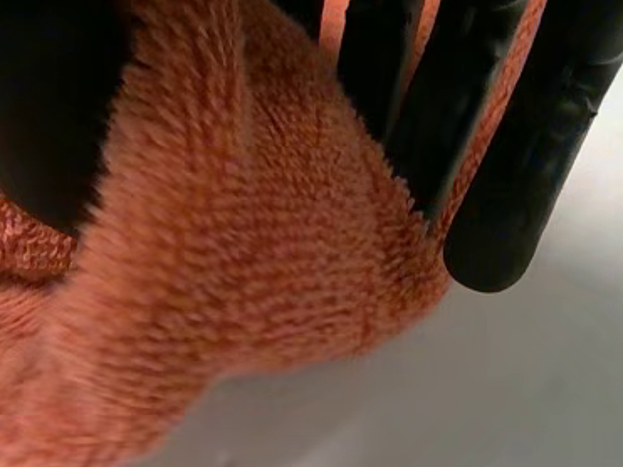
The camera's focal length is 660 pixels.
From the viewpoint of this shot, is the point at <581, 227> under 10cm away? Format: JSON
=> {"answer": false}
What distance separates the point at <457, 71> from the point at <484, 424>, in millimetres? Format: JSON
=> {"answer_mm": 65}
